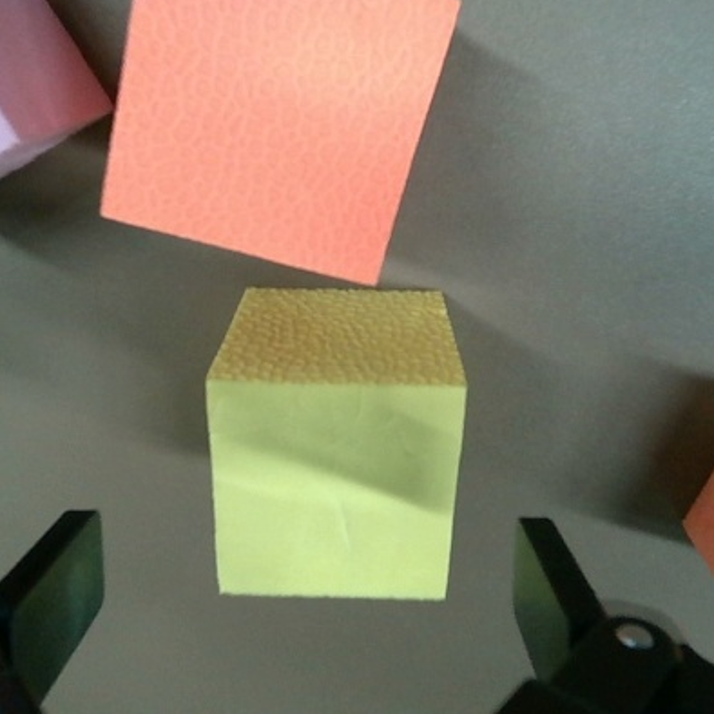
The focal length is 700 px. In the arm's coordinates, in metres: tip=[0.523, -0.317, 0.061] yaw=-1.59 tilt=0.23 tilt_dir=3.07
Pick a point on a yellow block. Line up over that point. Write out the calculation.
Yellow block: at (337, 470)
Where the gripper would land: (312, 528)
Error right in the picture ≈ 0.007 m
Error up in the picture ≈ 0.017 m
Picture right, in the arm's axes = (cos(yaw), sin(yaw)) = (cos(-1.59), sin(-1.59)) = (-0.019, -1.000)
Picture up, in the arm's axes = (-sin(yaw), cos(yaw)) = (1.000, -0.019)
Move = error right · picture right + error up · picture up = 0.007 · (-0.019, -1.000) + 0.017 · (1.000, -0.019) = (0.017, -0.007) m
Target = tip + move = (0.523, -0.317) + (0.017, -0.007) = (0.540, -0.324) m
Length of the move = √(0.017² + (-0.007)²) = 0.018 m
Lined up already (within 0.02 m)? 0.018 < 0.02, so yes
